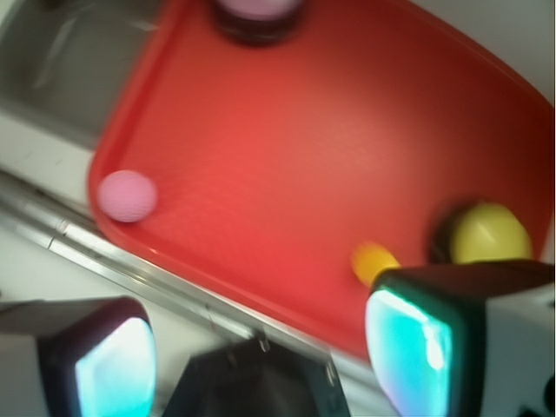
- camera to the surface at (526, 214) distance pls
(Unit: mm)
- Approximately 279mm
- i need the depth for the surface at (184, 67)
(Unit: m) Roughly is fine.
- Approximately 0.26m
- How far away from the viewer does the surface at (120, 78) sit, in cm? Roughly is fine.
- Approximately 26cm
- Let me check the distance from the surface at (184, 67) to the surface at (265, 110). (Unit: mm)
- Approximately 84mm
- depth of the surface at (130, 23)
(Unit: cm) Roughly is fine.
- Approximately 26cm
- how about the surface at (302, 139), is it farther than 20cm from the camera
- Yes
